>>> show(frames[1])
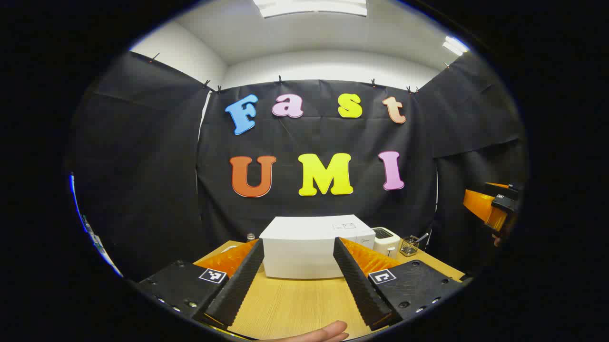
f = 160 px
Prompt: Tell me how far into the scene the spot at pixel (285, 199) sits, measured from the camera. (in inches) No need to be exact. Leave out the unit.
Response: 36

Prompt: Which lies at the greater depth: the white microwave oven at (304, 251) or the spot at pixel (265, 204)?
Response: spot at pixel (265, 204)

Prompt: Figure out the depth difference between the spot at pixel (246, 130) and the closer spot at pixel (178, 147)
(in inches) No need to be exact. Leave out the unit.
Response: 10

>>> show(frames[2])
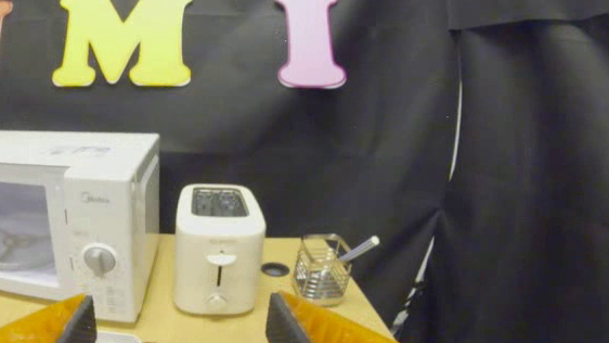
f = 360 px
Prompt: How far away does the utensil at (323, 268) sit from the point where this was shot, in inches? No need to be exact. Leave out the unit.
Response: 21

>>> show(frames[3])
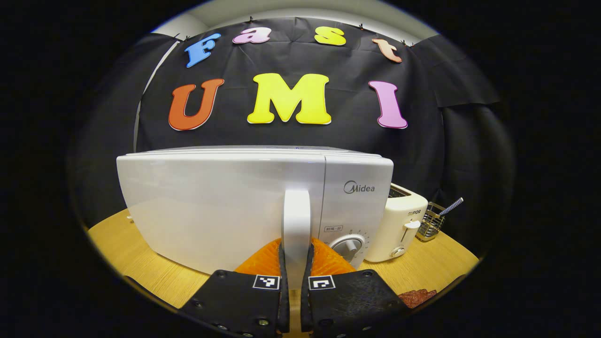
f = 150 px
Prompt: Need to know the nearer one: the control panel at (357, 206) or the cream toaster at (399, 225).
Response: control panel

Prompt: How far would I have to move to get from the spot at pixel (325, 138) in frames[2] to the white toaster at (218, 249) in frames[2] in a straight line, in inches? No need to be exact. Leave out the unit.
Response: 20

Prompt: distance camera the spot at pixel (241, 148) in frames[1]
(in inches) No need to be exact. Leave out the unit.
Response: 37

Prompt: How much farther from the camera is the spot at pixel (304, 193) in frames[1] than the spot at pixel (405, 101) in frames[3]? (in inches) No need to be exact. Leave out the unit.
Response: 15

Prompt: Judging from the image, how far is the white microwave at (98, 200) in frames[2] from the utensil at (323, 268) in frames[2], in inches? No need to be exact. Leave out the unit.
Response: 14

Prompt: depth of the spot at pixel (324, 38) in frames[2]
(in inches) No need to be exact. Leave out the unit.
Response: 32

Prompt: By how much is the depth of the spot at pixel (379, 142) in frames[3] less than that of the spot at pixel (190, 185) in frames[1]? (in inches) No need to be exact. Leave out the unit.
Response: 8

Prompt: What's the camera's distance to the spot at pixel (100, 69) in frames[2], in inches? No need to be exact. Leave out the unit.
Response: 28

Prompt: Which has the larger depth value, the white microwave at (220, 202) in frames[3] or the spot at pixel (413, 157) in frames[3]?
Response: spot at pixel (413, 157) in frames[3]

